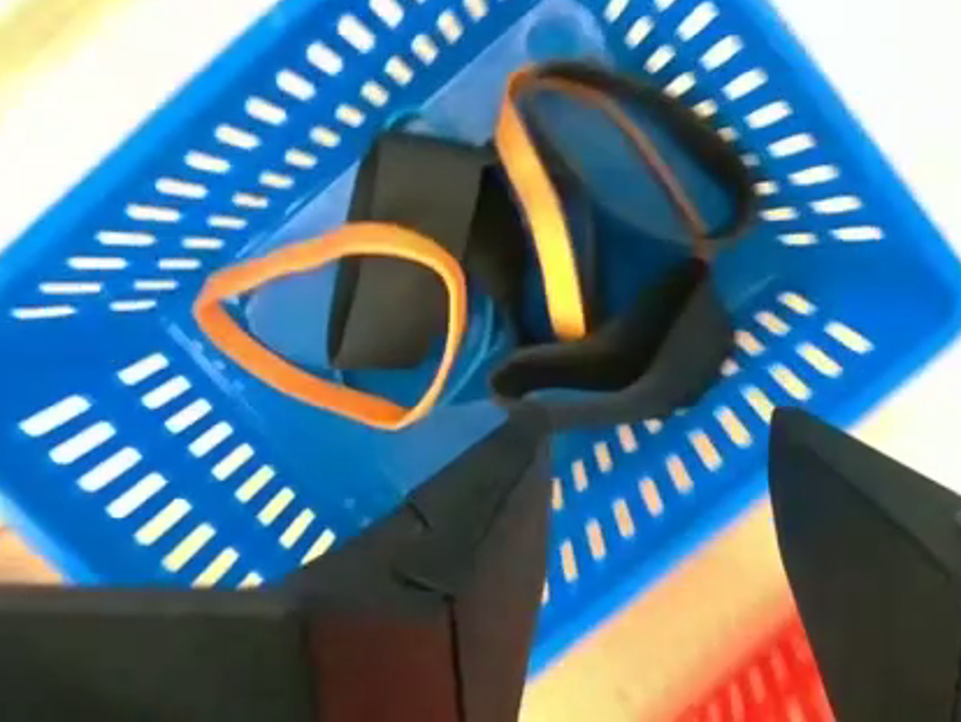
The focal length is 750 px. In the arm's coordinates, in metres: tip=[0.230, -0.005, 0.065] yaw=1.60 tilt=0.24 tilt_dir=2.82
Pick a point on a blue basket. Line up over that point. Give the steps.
Blue basket: pixel (182, 481)
Where the gripper would land: (625, 384)
Error right in the image ≈ -0.092 m
Error up in the image ≈ -0.021 m
Image right, in the arm's axes = (cos(yaw), sin(yaw)) = (cos(1.60), sin(1.60)) = (-0.029, 1.000)
Image up, in the arm's axes = (-sin(yaw), cos(yaw)) = (-1.000, -0.029)
Move = error right * image right + error up * image up = -0.092 * (-0.029, 1.000) + (-0.021) * (-1.000, -0.029) = (0.024, -0.091) m
Target = tip + move = (0.230, -0.005) + (0.024, -0.091) = (0.254, -0.096) m
Length of the move = sqrt(0.024^2 + (-0.091)^2) = 0.094 m
Lined up before moving (within 0.02 m)? 0.094 >= 0.02, so no
